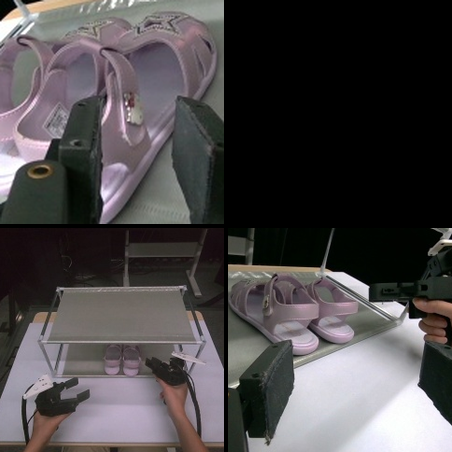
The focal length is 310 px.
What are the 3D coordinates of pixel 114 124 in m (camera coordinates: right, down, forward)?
(0.001, 0.006, 0.144)

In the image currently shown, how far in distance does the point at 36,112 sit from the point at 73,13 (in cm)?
25.1

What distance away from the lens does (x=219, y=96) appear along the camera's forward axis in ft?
0.646

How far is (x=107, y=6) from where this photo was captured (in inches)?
14.39

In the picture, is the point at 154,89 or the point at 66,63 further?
the point at 154,89

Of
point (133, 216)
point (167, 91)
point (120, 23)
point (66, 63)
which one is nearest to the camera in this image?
point (133, 216)

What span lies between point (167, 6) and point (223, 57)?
11.0 centimetres

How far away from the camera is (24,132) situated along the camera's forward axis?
0.547 ft

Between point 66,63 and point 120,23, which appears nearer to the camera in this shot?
point 66,63

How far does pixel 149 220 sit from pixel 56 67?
0.335ft

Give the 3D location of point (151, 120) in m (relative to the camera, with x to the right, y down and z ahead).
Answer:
(0.027, 0.006, 0.208)

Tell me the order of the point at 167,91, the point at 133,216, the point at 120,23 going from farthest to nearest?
the point at 120,23 > the point at 167,91 > the point at 133,216

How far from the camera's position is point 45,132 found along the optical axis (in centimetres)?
18.7

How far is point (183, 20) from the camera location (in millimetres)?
213

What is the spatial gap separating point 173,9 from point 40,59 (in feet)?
0.531

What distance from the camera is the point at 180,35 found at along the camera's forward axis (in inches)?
7.88

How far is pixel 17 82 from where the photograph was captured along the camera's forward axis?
0.337 m

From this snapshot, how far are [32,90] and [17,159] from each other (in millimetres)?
53

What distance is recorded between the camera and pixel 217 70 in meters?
0.213

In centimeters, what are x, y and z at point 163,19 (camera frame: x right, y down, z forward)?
(3.6, -6.5, 21.4)

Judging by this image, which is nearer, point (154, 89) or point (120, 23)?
point (154, 89)

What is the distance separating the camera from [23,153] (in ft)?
0.479

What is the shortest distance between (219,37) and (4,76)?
0.535 feet
